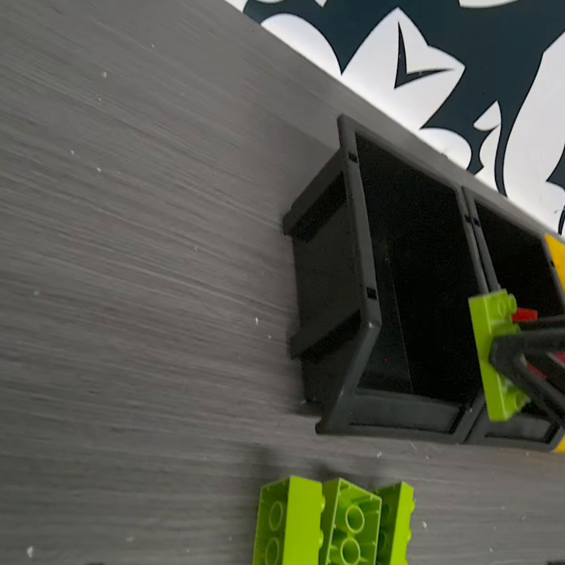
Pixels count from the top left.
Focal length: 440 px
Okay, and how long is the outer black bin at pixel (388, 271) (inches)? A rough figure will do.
around 7 in
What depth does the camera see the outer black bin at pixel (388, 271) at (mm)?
I'd say 372 mm.
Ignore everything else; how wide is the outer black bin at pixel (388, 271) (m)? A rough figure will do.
Close to 0.13 m.
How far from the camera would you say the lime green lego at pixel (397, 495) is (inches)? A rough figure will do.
Estimated at 10 in.
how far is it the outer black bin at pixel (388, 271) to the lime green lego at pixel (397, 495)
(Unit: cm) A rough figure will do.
Around 18 cm.
